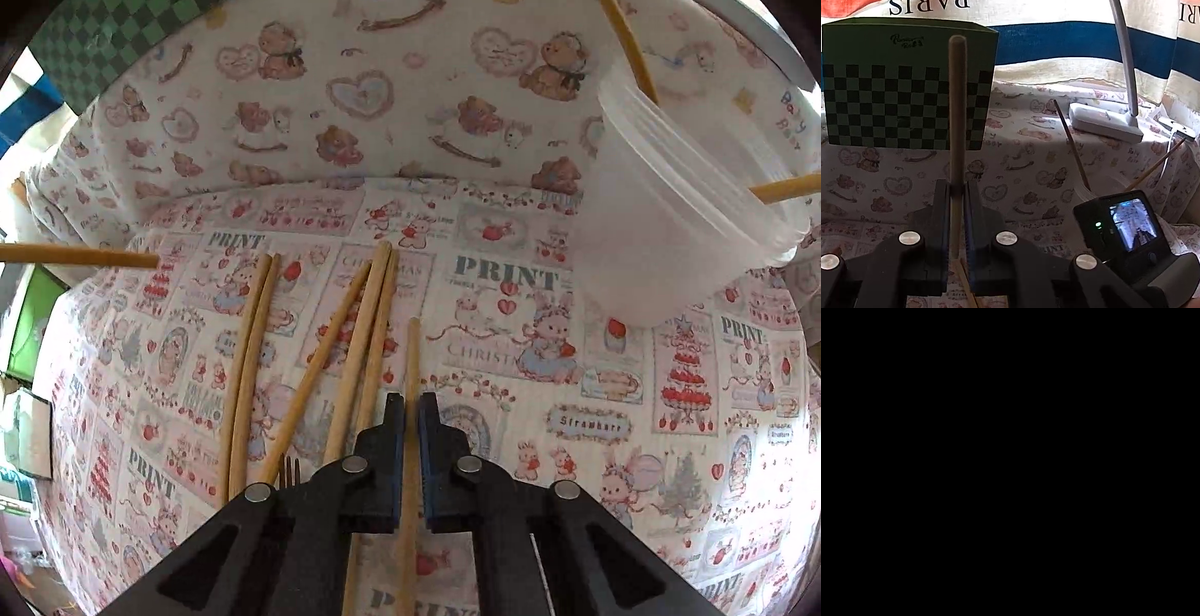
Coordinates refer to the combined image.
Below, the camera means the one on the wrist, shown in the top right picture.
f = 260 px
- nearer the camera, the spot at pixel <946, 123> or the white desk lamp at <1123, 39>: The spot at pixel <946, 123>
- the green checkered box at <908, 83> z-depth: 0.228 metres
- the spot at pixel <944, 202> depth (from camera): 0.098 metres
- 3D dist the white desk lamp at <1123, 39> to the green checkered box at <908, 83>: 0.322 metres
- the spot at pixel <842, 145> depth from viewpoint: 0.258 metres
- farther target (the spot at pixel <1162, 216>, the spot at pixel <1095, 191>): The spot at pixel <1162, 216>
